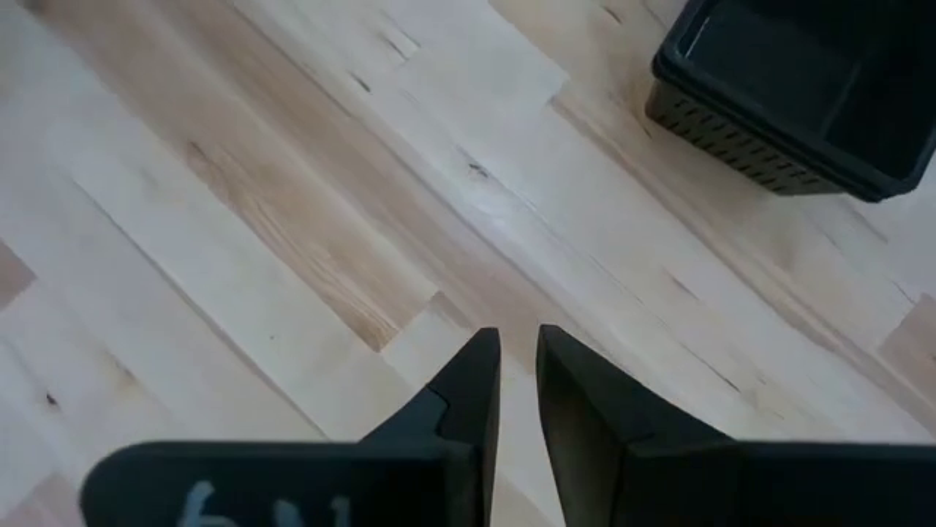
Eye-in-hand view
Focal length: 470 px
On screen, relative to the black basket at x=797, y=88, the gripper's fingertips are lower.
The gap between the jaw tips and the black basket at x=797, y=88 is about 25.8 centimeters.
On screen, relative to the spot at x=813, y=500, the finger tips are higher.
